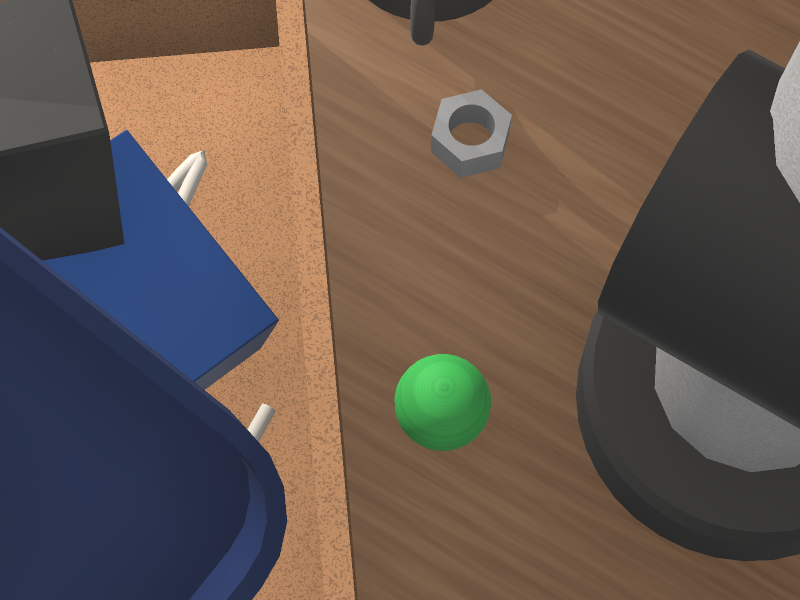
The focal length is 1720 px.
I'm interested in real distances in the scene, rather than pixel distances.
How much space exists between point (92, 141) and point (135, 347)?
8.5cm

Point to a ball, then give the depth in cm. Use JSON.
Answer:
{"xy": [442, 402], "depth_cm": 68.6}

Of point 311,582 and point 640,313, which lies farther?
point 311,582

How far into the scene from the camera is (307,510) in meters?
0.707

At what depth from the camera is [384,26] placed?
79.6 centimetres

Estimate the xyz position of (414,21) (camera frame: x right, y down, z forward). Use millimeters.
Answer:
(6, -119, 731)

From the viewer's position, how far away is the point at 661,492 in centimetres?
67.6

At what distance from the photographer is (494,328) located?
0.740m

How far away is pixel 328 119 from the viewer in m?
0.778

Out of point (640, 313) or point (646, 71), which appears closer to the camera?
point (640, 313)

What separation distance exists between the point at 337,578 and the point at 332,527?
0.57 inches

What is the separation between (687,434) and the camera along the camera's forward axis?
26.72 inches

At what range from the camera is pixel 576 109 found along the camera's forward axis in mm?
780

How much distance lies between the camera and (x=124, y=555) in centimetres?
60.9

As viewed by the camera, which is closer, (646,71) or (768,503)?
(768,503)

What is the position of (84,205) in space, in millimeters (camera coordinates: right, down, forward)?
(-118, -35, 644)

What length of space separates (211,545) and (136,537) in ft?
0.088
